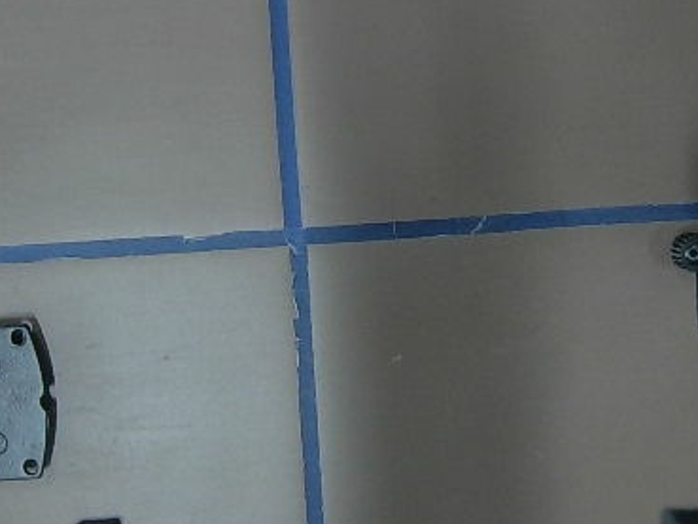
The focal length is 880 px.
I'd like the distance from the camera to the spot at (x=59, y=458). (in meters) 0.507 meters, roughly.
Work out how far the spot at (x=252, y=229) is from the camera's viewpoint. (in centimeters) It's 49.2 centimeters away.
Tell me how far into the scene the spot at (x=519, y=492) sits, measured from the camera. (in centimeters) Around 52.0 centimeters.
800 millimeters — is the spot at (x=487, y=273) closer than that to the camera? Yes.
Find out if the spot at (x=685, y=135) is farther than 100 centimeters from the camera No.
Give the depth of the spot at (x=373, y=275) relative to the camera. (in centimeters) I'd say 49.9 centimeters.
